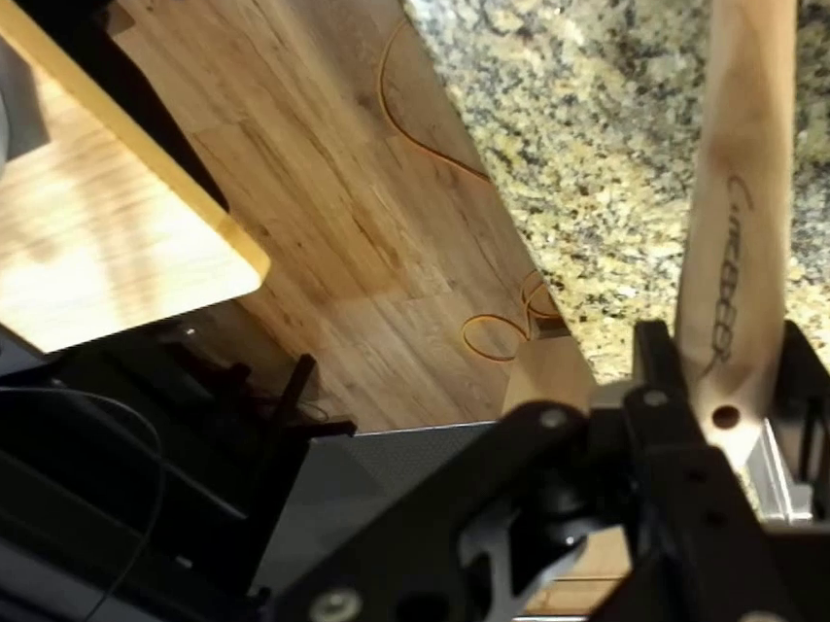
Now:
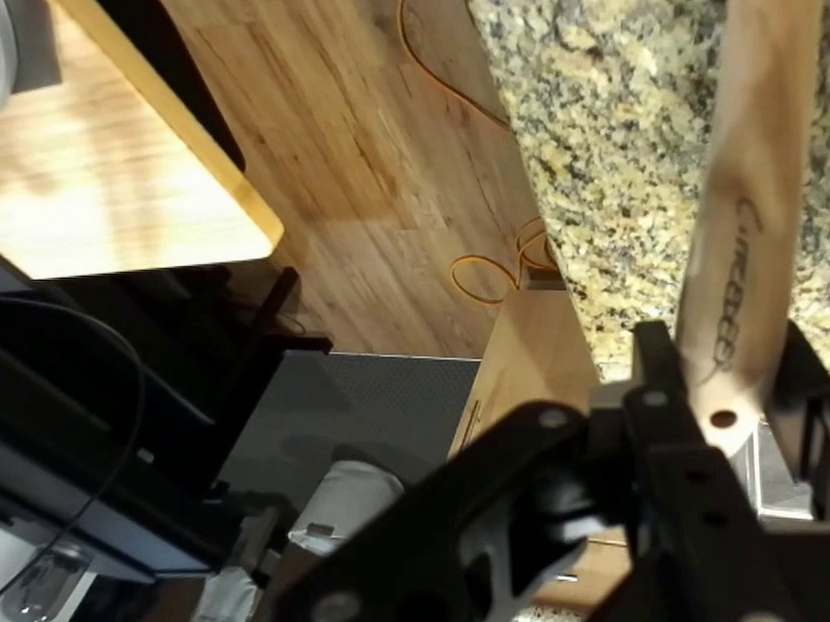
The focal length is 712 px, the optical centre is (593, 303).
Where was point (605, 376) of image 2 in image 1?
[599, 373]
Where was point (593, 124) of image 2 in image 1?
[536, 105]
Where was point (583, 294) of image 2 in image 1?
[561, 285]
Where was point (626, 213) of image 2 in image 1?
[584, 191]
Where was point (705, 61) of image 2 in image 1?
[624, 23]
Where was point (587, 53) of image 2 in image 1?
[517, 35]
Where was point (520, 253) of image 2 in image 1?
[526, 305]
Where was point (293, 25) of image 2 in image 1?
[282, 117]
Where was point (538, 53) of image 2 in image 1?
[474, 43]
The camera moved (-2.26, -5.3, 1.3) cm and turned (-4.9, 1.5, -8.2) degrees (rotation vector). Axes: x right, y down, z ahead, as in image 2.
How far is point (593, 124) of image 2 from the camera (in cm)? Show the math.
In image 1: (536, 105)
Lens distortion: small
With the camera's turn undone = (536, 105) rotated by (4.9, -1.5, 8.2) degrees = (550, 30)
Disparity in y = 30 - 124 = -94 px
Pixels from centre = 30 - 303 = -273 px
Depth = (focal length * move down - pixels from centre * move ahead) / disparity = (712 * (-5.3) - (-273) * 1.3) / (-94) = (-3773.6 - (-354.9)) / (-94) = -3418.7 / (-94) = 36.4 cm
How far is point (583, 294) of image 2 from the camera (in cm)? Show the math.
In image 1: (561, 285)
Lens distortion: small
With the camera's turn undone = (561, 285) rotated by (4.9, -1.5, 8.2) degrees = (549, 218)
Disparity in y = 218 - 294 = -76 px
Pixels from centre = 218 - 303 = -85 px
Depth = (focal length * move down - pixels from centre * move ahead) / disparity = (712 * (-5.3) - (-85) * 1.3) / (-76) = (-3773.6 - (-110.5)) / (-76) = -3663.1 / (-76) = 48.2 cm
